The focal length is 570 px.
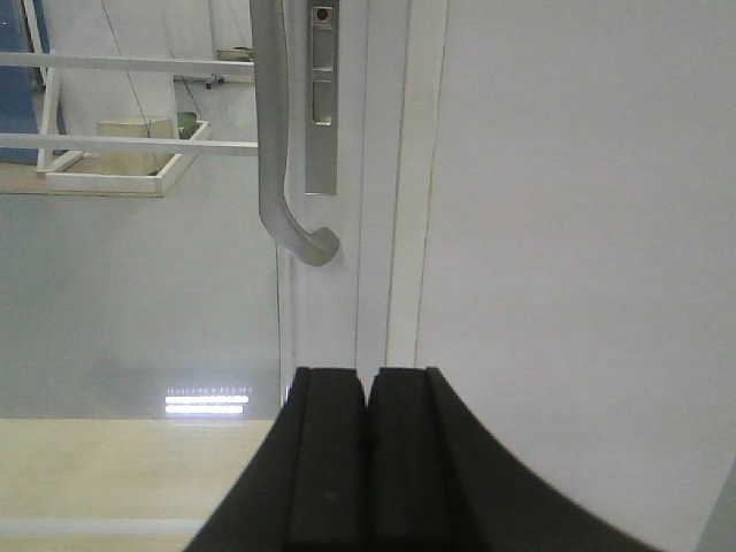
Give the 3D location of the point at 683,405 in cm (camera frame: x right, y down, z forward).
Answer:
(35.6, 16.8, 64.7)

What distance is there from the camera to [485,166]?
0.512 m

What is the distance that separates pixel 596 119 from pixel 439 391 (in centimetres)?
46.1

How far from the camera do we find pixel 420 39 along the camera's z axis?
1.492ft

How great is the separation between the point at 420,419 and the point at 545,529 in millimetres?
33

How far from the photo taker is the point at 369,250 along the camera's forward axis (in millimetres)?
532

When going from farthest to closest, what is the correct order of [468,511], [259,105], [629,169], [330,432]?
1. [629,169]
2. [259,105]
3. [330,432]
4. [468,511]

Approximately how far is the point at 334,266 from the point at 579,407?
0.332 m

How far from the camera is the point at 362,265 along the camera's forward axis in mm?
539

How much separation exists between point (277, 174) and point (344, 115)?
86 millimetres

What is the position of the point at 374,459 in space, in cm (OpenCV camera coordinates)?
(0.1, 3.1, 8.8)

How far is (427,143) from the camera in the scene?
495 mm

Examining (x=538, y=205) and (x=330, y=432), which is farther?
(x=538, y=205)

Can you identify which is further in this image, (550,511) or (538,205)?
(538,205)

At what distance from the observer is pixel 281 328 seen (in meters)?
0.624

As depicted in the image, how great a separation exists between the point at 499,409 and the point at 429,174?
11.71 inches

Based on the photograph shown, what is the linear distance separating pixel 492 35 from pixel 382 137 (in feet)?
0.392

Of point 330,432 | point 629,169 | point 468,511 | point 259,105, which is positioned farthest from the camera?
point 629,169

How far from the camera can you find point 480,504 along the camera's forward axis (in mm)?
73

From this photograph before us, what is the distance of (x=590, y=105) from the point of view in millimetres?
494

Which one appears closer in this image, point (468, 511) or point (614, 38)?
point (468, 511)

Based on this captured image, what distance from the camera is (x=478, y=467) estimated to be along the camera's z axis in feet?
0.268

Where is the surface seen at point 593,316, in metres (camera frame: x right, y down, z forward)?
(0.235, 0.062, 0.593)
